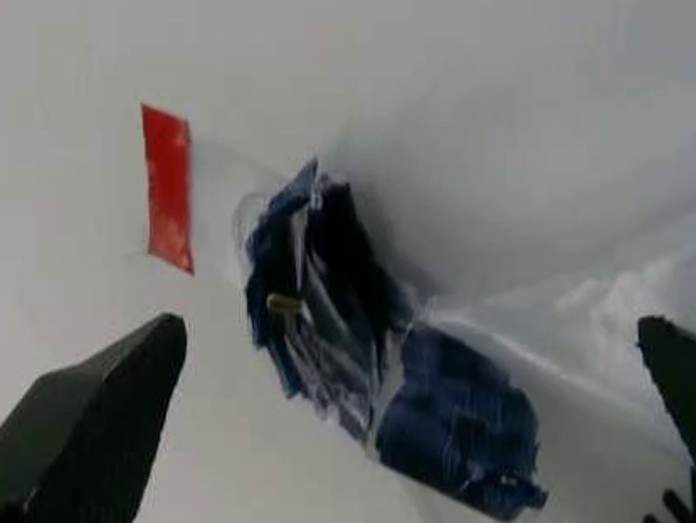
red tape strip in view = yep
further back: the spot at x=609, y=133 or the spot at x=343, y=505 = the spot at x=343, y=505
